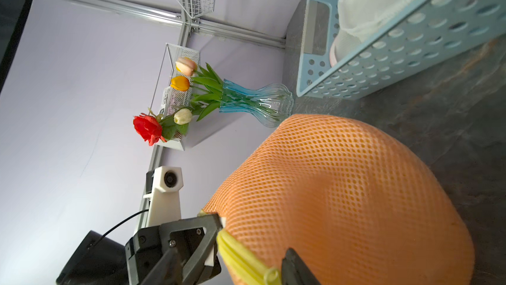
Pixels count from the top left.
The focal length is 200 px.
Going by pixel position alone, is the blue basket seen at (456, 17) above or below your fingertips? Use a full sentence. In the picture, the blue basket seen at (456, 17) is above the fingertips.
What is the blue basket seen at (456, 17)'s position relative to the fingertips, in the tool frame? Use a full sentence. I can touch the blue basket with my fingertips by moving 147 mm to the right, 101 mm up and 90 mm forward.
